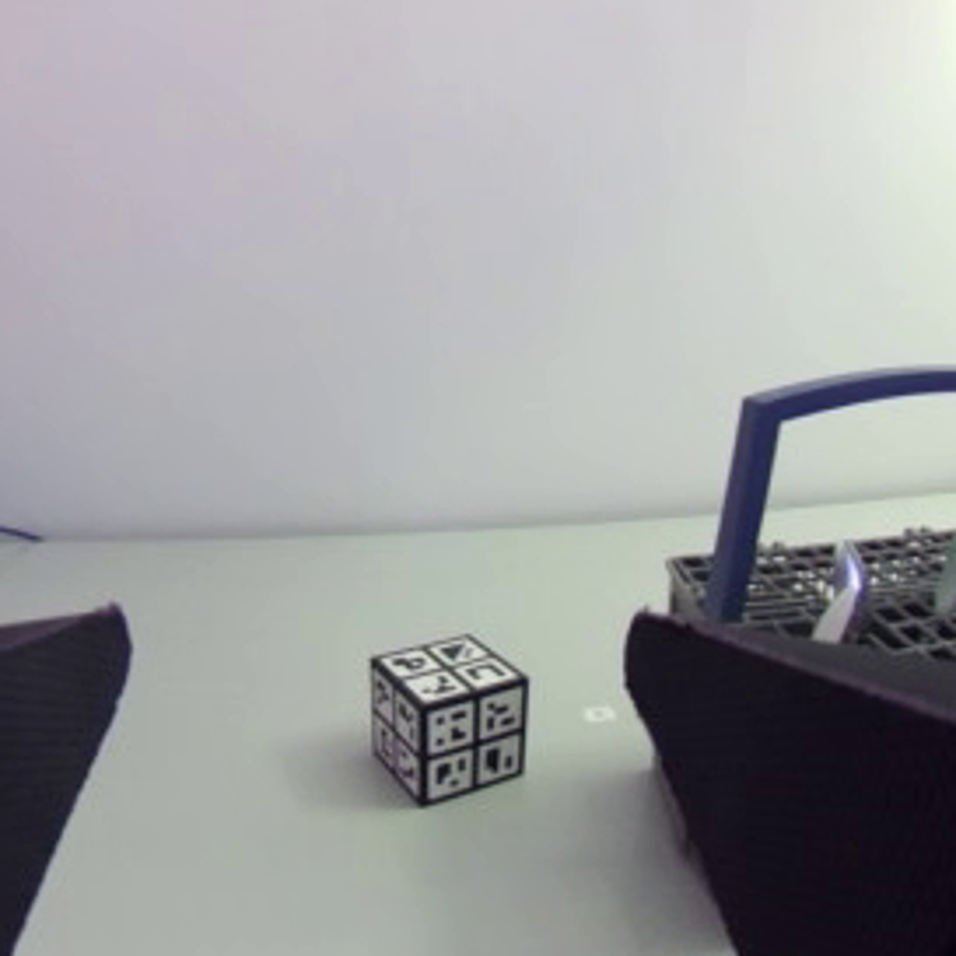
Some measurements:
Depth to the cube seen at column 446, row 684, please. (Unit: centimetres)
37.0 centimetres.
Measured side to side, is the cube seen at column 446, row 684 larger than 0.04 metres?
Yes.
